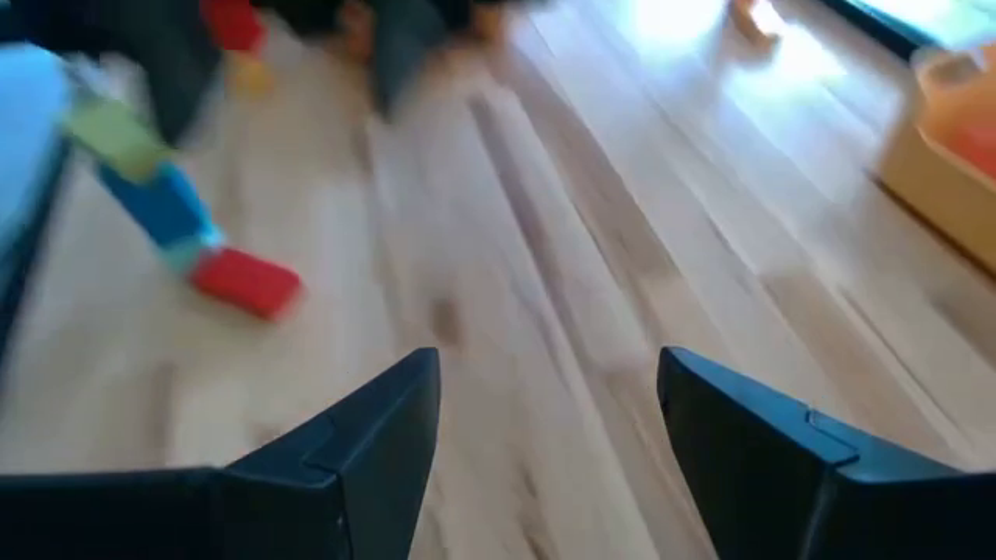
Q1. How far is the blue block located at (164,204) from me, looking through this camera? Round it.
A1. Around 28 centimetres

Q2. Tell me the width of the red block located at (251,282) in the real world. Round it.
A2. Around 3 centimetres

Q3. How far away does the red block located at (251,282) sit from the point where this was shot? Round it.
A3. Around 31 centimetres

